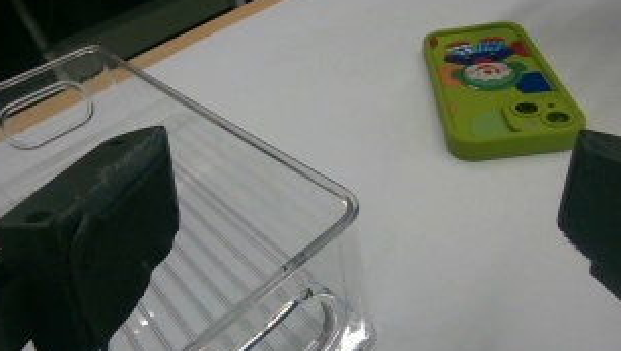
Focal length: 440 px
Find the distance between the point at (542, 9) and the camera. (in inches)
14.8

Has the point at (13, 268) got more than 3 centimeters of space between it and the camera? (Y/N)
Y

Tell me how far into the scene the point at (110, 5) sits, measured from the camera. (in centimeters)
173.9

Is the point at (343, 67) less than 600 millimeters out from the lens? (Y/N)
Y

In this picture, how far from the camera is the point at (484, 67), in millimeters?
295

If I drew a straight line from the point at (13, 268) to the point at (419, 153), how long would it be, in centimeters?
22.3

